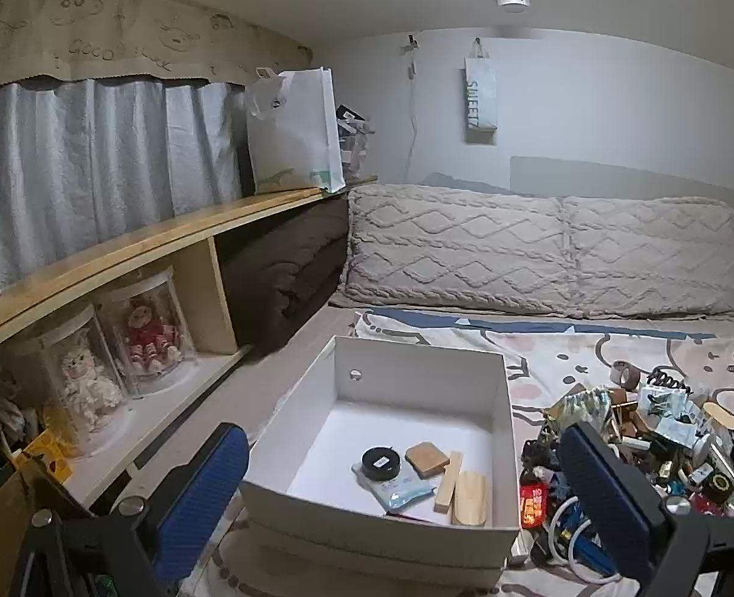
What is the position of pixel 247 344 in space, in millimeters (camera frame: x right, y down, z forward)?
(-255, 95, 764)

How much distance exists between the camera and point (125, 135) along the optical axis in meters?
0.71

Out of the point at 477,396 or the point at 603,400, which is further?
the point at 477,396

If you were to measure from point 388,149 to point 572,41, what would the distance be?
91.2 centimetres

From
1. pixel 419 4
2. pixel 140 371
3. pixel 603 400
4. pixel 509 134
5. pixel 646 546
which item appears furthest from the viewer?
pixel 509 134

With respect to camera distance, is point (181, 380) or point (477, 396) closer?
point (477, 396)

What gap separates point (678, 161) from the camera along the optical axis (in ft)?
3.50

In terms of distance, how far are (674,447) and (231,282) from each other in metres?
0.85

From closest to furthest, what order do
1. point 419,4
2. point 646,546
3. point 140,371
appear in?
point 646,546, point 140,371, point 419,4

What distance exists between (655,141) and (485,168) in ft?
2.48

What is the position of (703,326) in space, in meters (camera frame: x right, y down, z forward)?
(0.924, 0.061, 0.722)

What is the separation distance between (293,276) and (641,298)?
920 mm

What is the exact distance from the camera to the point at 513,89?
1216 mm

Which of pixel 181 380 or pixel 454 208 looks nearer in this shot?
pixel 181 380

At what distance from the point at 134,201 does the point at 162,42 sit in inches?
17.18

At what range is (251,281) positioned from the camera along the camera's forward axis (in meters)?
0.76

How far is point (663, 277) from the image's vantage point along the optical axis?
82.8 cm

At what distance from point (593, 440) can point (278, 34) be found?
1.58 metres

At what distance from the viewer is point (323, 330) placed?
87.6cm

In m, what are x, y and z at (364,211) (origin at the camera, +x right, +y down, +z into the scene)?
(-0.008, -0.253, 1.069)

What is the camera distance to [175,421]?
581 millimetres

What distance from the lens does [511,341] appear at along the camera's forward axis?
74.3 centimetres

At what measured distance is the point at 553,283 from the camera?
36.57 inches
